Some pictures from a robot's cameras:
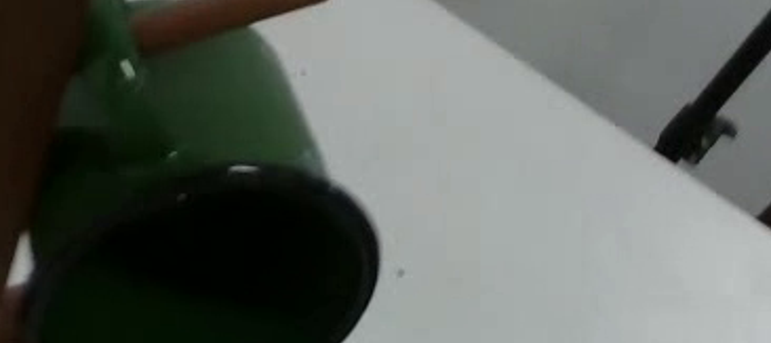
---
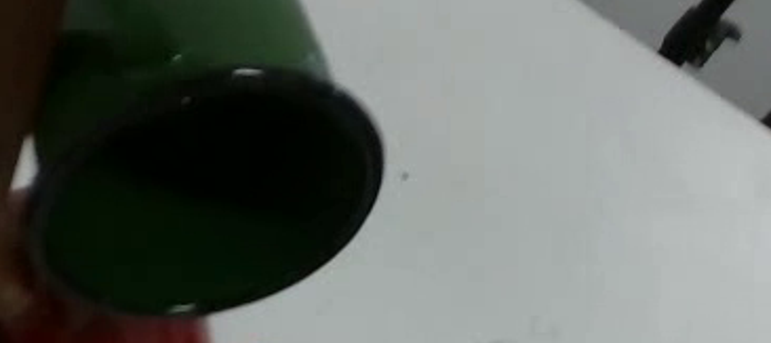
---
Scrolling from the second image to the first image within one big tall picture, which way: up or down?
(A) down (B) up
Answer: B
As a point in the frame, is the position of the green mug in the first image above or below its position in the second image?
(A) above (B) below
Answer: B
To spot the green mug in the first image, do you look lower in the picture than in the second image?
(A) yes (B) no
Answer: A
